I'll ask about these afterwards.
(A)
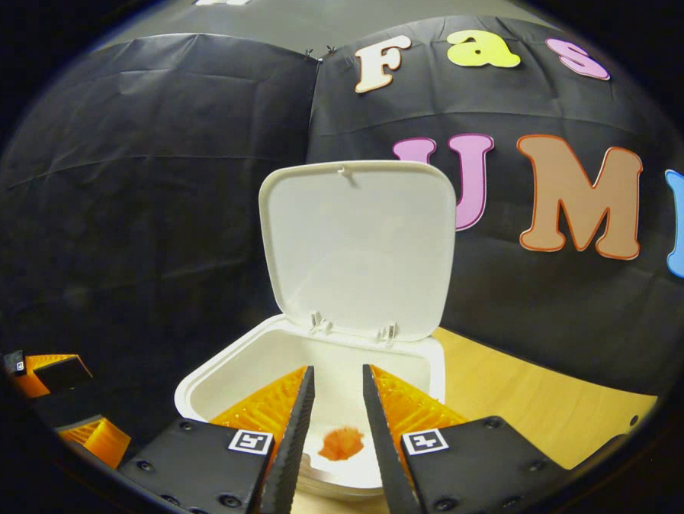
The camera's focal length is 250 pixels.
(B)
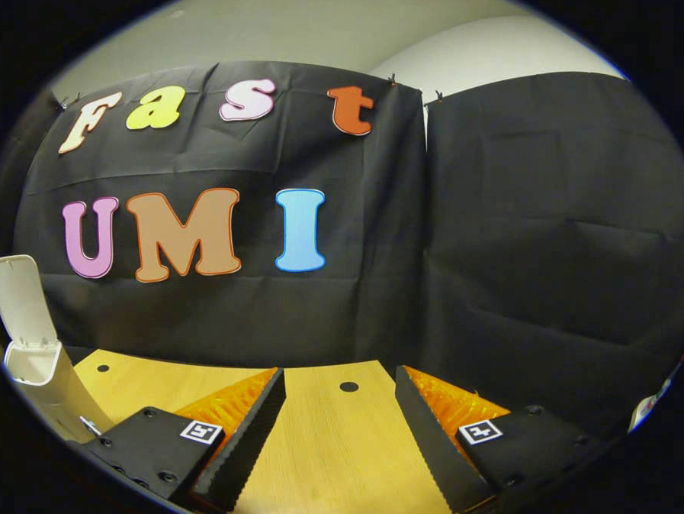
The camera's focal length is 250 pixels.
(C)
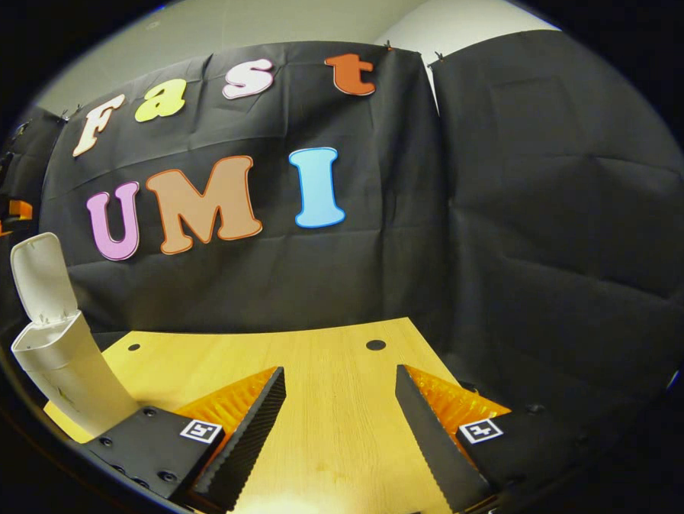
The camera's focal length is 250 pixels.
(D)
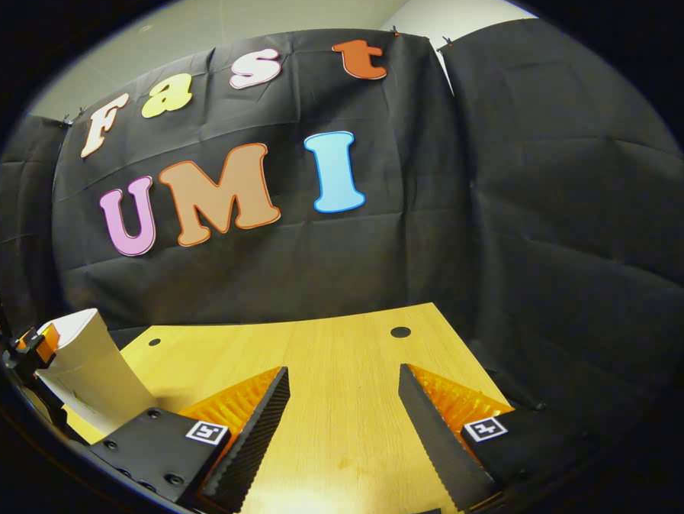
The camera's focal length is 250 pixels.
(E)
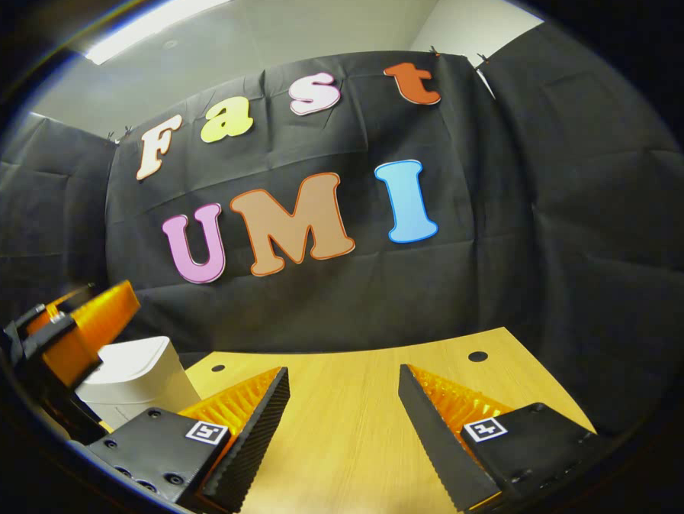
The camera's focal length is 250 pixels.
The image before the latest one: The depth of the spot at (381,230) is 809 mm.
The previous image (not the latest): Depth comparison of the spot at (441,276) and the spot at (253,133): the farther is the spot at (441,276).
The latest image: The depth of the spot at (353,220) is 791 mm.
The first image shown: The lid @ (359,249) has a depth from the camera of 235 mm.
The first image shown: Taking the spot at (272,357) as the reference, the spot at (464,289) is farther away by 401 mm.
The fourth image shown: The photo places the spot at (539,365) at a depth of 587 mm.
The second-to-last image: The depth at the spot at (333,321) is 770 mm.
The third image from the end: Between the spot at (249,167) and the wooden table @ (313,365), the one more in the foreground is the wooden table @ (313,365).
